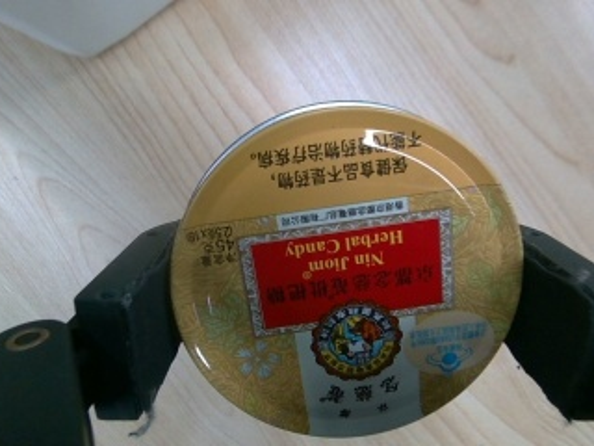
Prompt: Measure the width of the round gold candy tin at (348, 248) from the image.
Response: 0.066 m

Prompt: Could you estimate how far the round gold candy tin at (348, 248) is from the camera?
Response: 0.074 m

